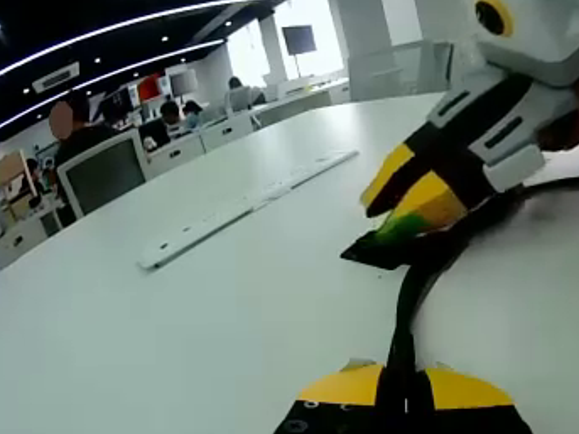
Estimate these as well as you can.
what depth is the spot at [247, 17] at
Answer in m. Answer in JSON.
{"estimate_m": 5.69}
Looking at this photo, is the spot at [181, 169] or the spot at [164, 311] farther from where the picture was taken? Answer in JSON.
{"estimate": "spot at [181, 169]"}
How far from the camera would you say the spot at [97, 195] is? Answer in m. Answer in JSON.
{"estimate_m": 1.50}
